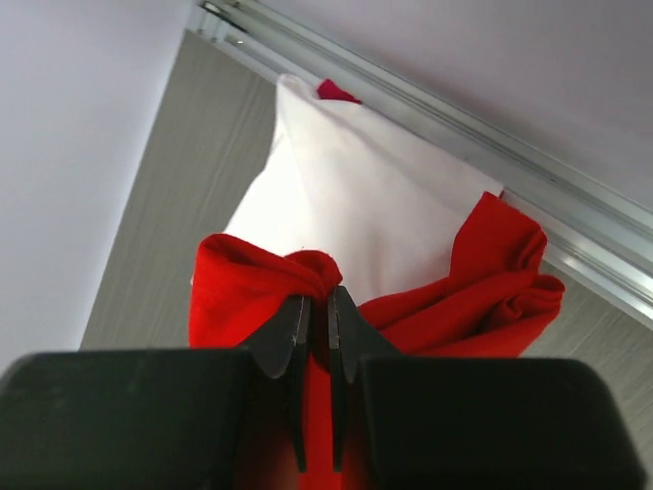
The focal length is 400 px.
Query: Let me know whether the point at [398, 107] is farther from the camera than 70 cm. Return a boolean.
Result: false
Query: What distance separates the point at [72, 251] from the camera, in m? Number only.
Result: 0.591
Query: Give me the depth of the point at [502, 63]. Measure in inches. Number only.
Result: 12.6
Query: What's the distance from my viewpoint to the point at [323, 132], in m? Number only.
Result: 0.305
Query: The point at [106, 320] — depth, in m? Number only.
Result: 0.650
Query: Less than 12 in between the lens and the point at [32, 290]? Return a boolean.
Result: false
